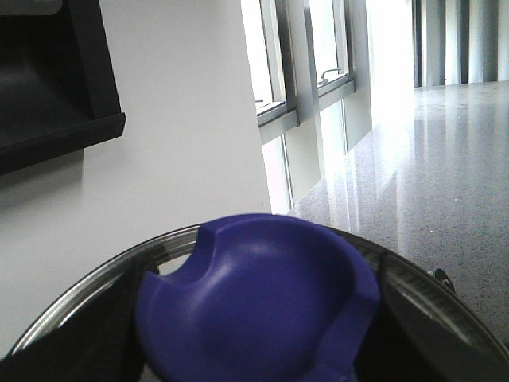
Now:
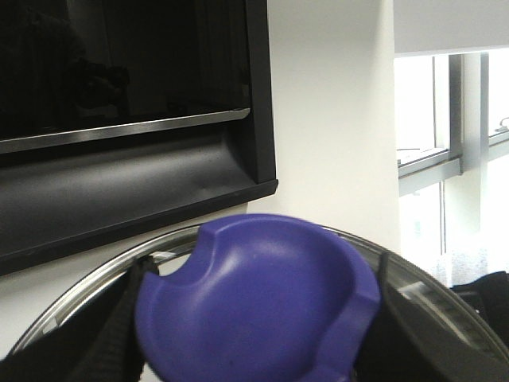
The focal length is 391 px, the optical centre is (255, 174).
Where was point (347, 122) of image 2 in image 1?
[199, 48]
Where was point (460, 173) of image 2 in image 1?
[298, 124]
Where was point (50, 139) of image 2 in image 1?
out of view
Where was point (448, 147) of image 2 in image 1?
[284, 100]
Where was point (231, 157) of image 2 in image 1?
[41, 82]
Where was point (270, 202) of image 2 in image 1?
[116, 154]
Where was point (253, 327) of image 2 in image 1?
moved
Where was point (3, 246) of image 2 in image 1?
out of view
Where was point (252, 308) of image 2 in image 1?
moved
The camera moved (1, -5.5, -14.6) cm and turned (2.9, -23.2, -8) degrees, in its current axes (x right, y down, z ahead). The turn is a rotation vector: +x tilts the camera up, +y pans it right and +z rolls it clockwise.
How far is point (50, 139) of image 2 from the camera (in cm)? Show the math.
Match in image 1: out of view, so can't triangulate
Estimated depth ~ 40.1 cm
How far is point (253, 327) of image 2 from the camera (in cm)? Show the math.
Match in image 1: it moved, so can't triangulate
Estimated depth ~ 9.1 cm
